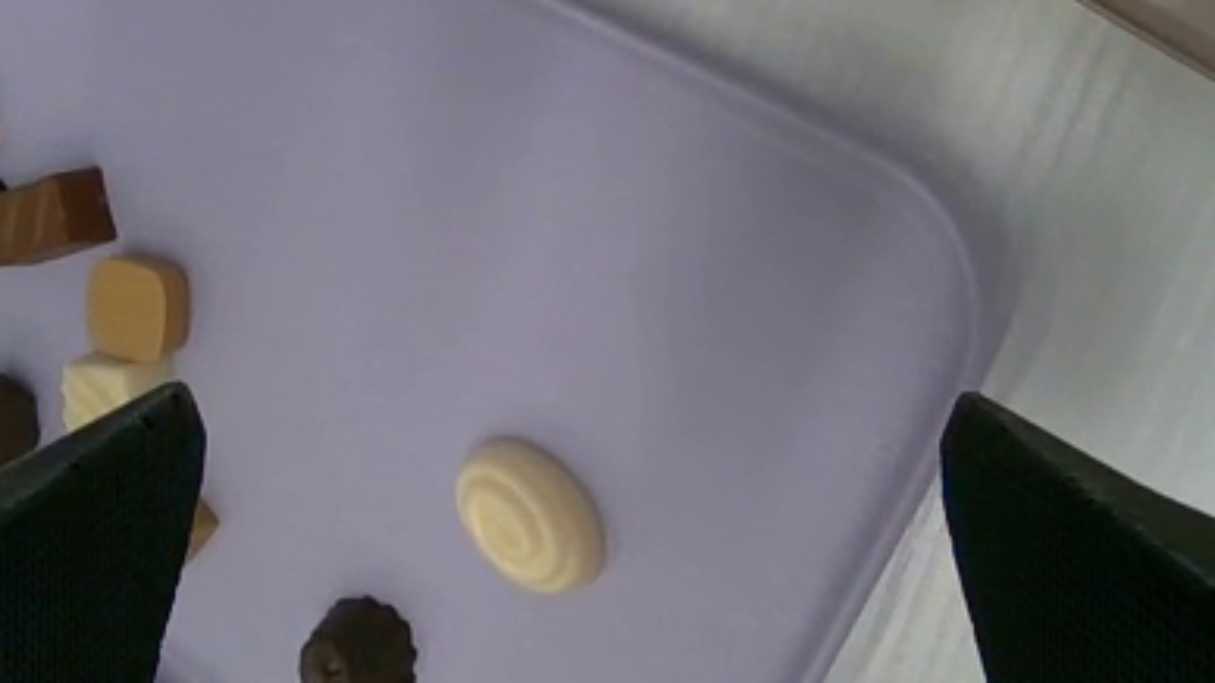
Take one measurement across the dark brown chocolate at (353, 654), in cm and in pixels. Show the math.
Physical size ≈ 2.7 cm
Edge pixels: (302, 654), (414, 654)
Apparent size = 414 - 302 = 112 px
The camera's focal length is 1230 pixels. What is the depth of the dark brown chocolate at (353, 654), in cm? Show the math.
Depth = focal length × physical size / apparent size = 1230 × 2.7 / 112 = 29.7 cm
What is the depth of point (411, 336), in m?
0.294
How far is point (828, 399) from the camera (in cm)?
25.1
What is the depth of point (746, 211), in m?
0.255
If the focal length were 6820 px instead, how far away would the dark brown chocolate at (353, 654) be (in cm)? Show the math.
Depth = focal length × physical size / apparent size = 6820 × 2.7 / 112 = 164.4 cm
